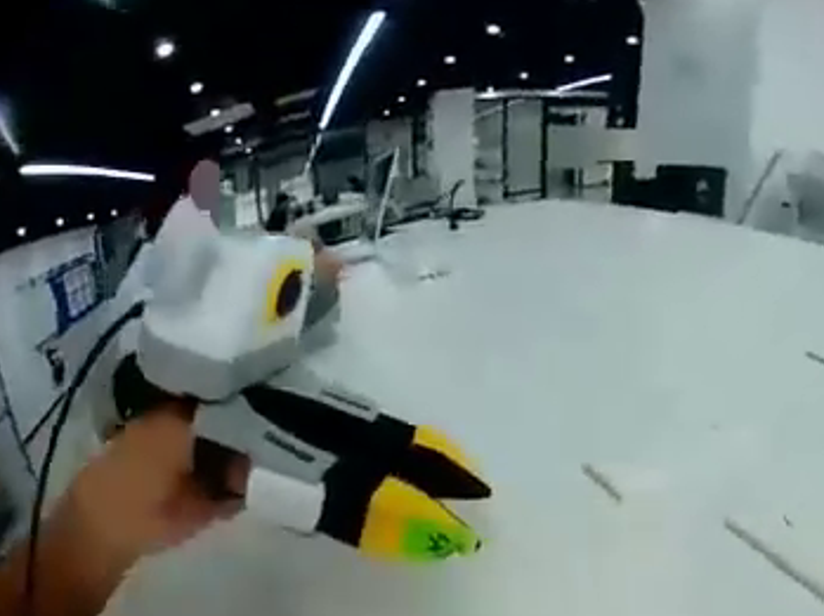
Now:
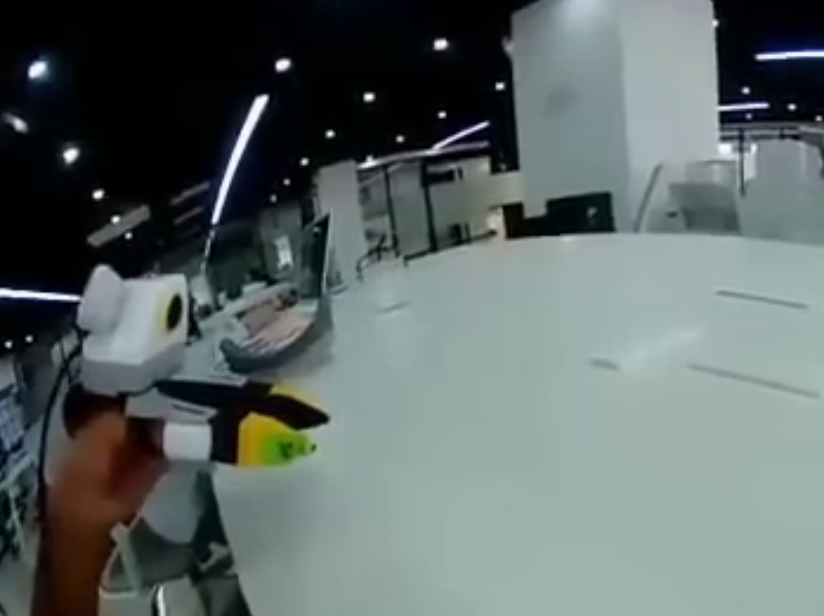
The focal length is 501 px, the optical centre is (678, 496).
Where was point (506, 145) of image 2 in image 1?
[626, 101]
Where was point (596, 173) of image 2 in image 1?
[713, 147]
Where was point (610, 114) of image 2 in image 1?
[737, 89]
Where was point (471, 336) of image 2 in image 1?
[485, 348]
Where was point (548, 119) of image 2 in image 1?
[672, 82]
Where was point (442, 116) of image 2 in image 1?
[569, 61]
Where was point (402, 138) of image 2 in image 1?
[526, 75]
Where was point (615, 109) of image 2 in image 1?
[743, 85]
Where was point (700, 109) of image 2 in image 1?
out of view
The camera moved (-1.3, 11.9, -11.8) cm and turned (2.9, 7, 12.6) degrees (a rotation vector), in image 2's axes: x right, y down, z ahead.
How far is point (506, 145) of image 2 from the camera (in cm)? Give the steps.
Match in image 1: (626, 101)
Lens distortion: too large to triangulate
Depth ~ 254.3 cm
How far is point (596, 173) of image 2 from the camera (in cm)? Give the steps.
Match in image 1: (713, 147)
Lens distortion: too large to triangulate
Depth ~ 235.3 cm
